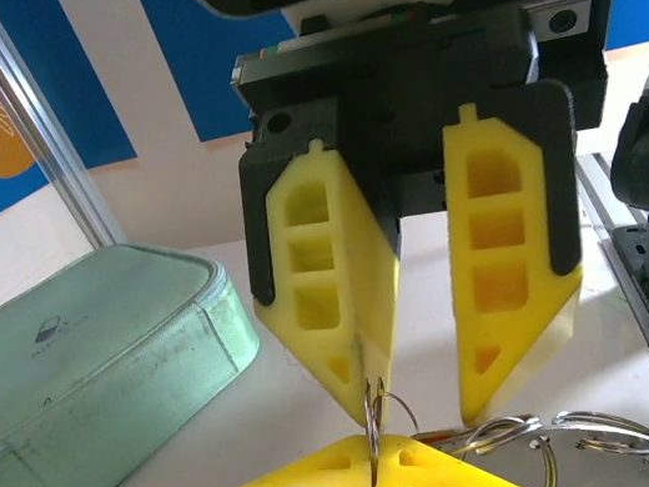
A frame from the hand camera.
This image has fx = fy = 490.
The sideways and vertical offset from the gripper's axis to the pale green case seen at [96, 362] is 20.1 cm to the left and 13.7 cm down.
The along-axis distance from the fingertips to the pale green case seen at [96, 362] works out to 22.4 cm.
